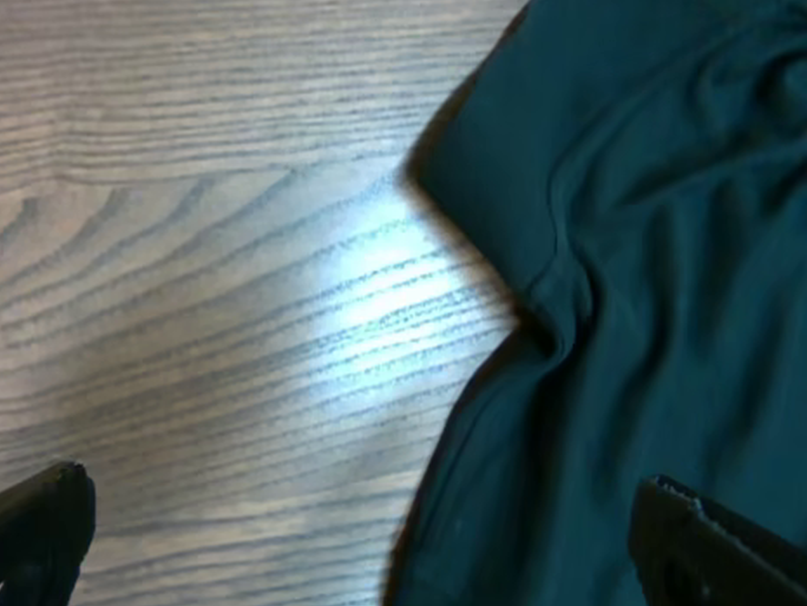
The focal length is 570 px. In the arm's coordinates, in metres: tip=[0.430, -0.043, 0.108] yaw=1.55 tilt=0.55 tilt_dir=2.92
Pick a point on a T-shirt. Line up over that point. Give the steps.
T-shirt: pixel (670, 171)
Spot straight below the gripper: (325, 414)
Offset right in the picture: about 0.141 m
Offset up in the picture: about 0.098 m
Picture right, in the arm's axes = (cos(yaw), sin(yaw)) = (cos(1.55), sin(1.55)) = (0.021, 1.000)
Picture up, in the arm's axes = (-sin(yaw), cos(yaw)) = (-1.000, 0.021)
Move = offset right * picture right + offset up * picture up = 0.141 * (0.021, 1.000) + 0.098 * (-1.000, 0.021) = (-0.095, 0.143) m
Goal = tip + move = (0.430, -0.043) + (-0.095, 0.143) = (0.335, 0.100) m
Length of the move = sqrt((-0.095)^2 + 0.143^2) = 0.172 m
Lined up already (within 0.02 m)? 0.172 >= 0.02, so no
